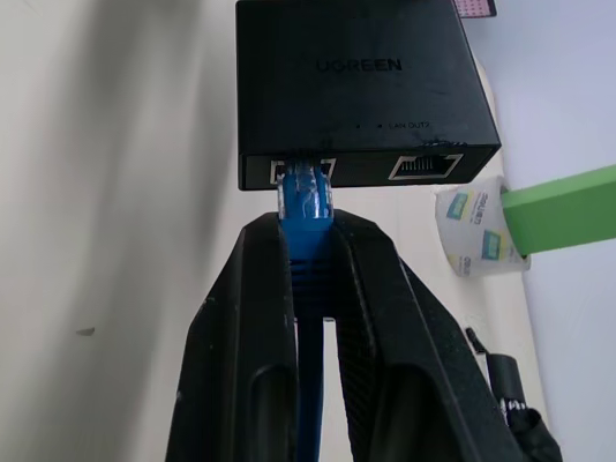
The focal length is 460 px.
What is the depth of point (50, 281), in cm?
13.8
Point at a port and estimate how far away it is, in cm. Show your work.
Location: (411, 166)
Edges: (393, 168), (455, 165)
Span in the image = sqrt((455 - 393)^2 + (168 - 165)^2) = 62 px
True span: about 1.5 cm
Distance from the camera = focal length * true span / span in the image = 460 * 1.5 / 62 = 11.1 cm
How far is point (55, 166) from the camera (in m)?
0.153
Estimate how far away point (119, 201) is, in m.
0.170
